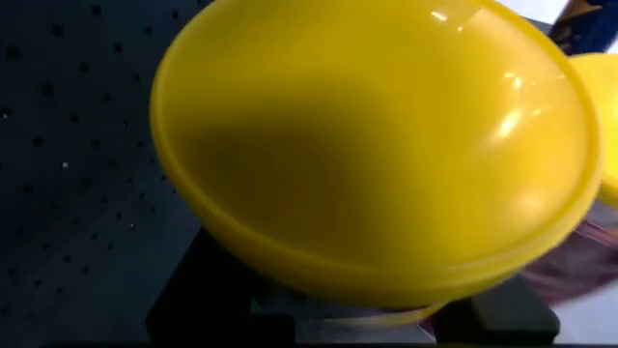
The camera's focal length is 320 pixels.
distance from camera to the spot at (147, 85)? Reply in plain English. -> The estimated depth of the spot at (147, 85) from the camera is 247 mm.
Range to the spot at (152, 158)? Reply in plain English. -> The depth of the spot at (152, 158) is 280 mm.
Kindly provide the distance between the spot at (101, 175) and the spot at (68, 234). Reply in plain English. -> The straight-line distance between the spot at (101, 175) and the spot at (68, 234) is 53 mm.
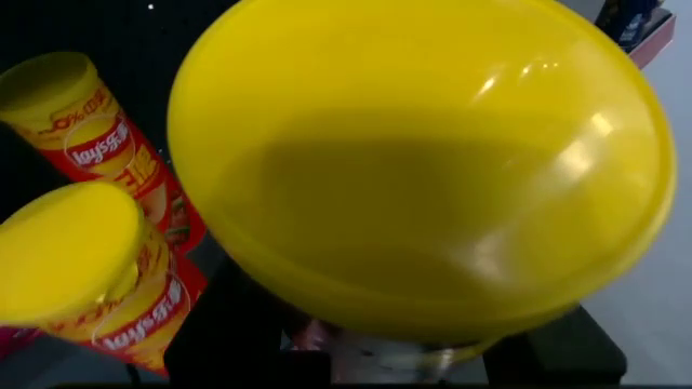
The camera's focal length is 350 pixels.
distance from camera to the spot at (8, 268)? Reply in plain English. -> The estimated depth of the spot at (8, 268) from the camera is 141 mm.
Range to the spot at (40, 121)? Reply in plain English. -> The depth of the spot at (40, 121) is 226 mm.
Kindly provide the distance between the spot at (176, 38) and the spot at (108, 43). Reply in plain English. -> The straight-line distance between the spot at (176, 38) and the spot at (108, 43) is 64 mm.
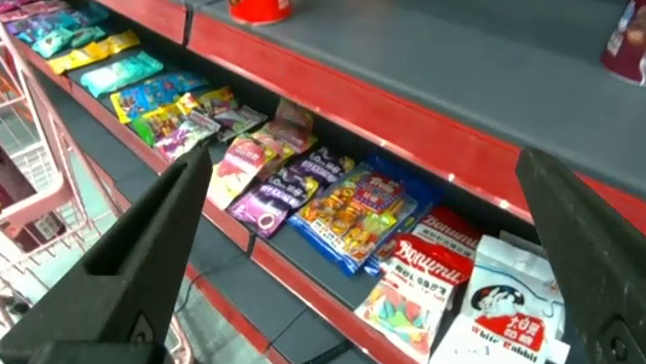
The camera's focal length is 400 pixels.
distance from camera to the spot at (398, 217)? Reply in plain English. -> The estimated depth of the spot at (398, 217) from the camera is 706 mm.
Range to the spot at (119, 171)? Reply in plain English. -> The depth of the spot at (119, 171) is 1415 mm.
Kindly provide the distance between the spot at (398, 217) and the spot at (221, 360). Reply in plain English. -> The straight-line distance between the spot at (398, 217) and the spot at (221, 360) is 665 mm.
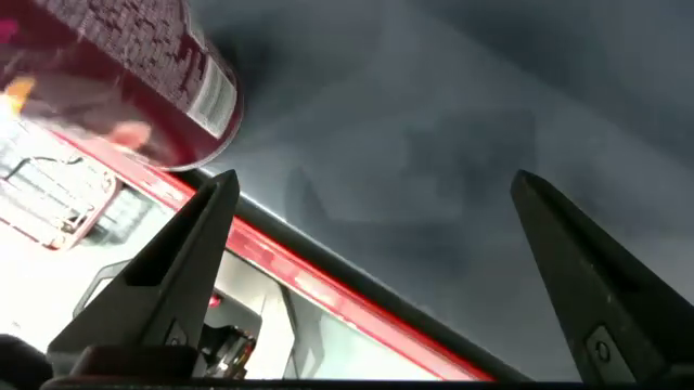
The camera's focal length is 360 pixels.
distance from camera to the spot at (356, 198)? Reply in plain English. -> The estimated depth of the spot at (356, 198) from the camera is 173 mm.
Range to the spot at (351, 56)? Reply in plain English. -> The depth of the spot at (351, 56) is 184 mm.
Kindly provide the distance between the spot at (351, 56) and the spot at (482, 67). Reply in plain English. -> The straight-line distance between the spot at (351, 56) and the spot at (482, 67) is 68 mm.
